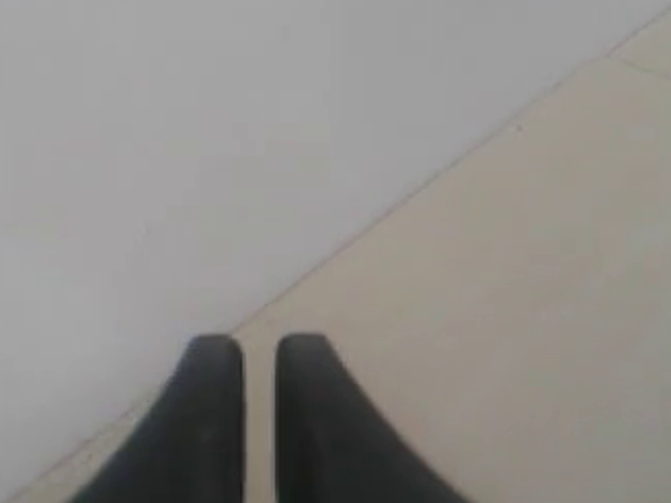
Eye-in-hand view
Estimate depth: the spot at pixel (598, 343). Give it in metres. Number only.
0.524
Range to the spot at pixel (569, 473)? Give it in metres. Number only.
0.473
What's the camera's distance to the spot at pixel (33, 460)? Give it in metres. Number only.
0.505
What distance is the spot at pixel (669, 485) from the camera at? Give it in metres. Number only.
0.462
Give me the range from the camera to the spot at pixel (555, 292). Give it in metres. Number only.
0.554
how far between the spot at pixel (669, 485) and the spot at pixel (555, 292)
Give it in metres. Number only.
0.124
